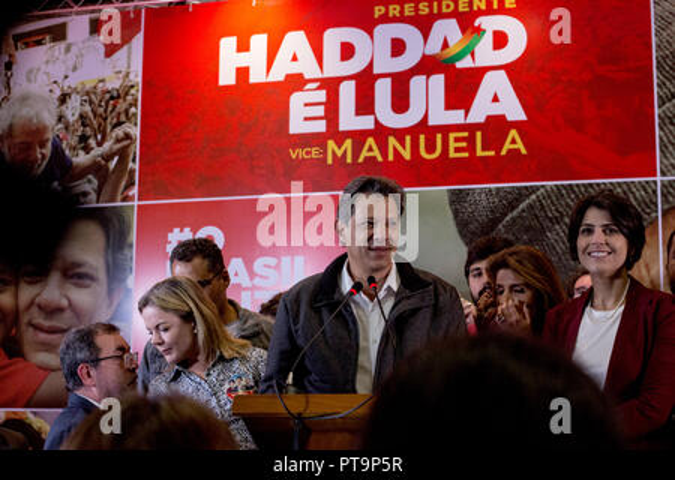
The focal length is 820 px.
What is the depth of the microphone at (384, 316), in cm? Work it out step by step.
Edge pixels: (369, 276), (396, 356)
Physical span across the line of sight ≈ 31.7 cm
Apparent span = √((396 - 369)² + (356 - 276)²) = 84 px
Depth = focal length × physical span / apparent span = 820 × 31.7 / 84 = 309.5 cm
